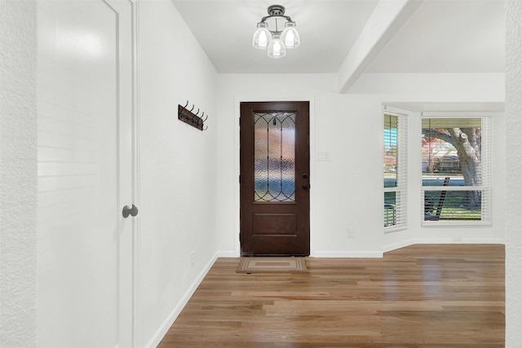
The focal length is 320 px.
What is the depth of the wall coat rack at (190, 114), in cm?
292.0
